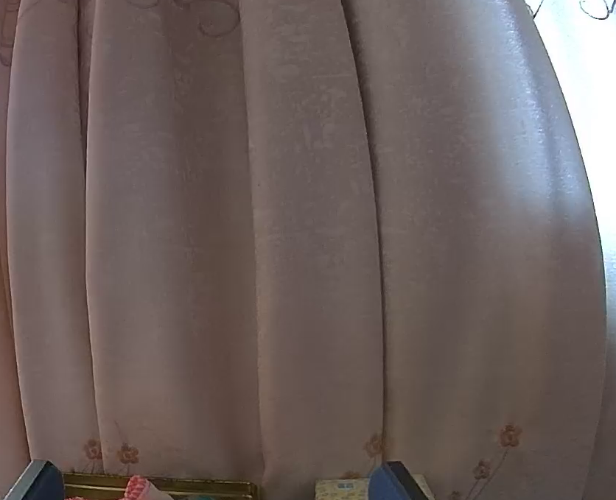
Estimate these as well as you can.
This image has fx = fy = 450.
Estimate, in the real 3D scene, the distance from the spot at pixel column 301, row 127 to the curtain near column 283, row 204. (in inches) Close to 2.1 inches.
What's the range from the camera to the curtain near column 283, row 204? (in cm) Estimated at 29.7 centimeters.
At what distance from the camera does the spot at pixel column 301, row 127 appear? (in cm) That's 29.5 centimeters.
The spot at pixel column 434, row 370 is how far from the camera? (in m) That's 0.310 meters.
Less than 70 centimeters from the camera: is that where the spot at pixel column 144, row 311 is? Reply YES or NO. YES
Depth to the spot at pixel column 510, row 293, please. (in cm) 30.4 centimeters from the camera.
